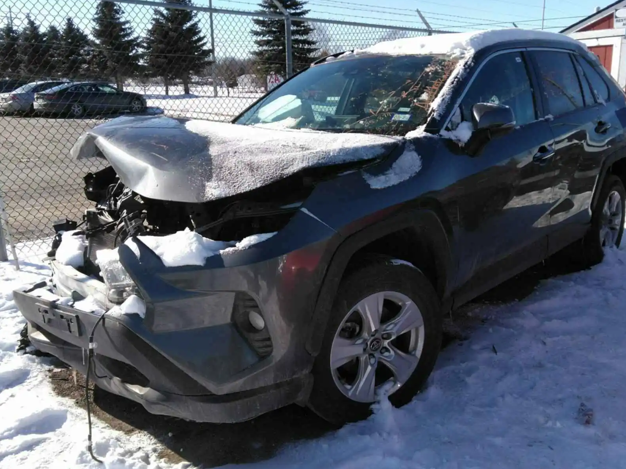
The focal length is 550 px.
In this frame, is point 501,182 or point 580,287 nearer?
point 501,182

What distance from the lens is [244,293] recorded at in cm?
224

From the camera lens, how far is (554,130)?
3.77m

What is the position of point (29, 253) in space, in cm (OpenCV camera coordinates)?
(-282, 19, 565)

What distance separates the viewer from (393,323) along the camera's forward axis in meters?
2.77

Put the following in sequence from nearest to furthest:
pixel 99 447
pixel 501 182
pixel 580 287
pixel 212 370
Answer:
pixel 212 370 → pixel 99 447 → pixel 501 182 → pixel 580 287

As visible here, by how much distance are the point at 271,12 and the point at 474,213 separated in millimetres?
4674

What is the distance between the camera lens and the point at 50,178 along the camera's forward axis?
393 inches

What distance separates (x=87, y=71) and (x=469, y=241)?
6.02 meters

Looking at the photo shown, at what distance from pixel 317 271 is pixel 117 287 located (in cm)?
88

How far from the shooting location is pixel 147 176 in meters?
2.64

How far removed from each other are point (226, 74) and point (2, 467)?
626cm

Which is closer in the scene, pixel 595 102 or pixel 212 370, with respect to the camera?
pixel 212 370

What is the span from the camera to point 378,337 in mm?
2723

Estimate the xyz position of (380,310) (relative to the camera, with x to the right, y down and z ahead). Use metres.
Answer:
(0.33, 0.37, 2.69)

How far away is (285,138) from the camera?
119 inches

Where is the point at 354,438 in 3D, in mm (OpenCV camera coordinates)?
(201, 979, 2659)

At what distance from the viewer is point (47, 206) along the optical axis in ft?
26.9

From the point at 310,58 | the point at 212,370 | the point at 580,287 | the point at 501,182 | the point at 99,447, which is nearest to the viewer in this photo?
the point at 212,370

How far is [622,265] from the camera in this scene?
4.84 m

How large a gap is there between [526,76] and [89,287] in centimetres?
306

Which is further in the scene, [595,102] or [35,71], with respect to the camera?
[35,71]

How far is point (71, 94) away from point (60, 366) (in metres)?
5.30
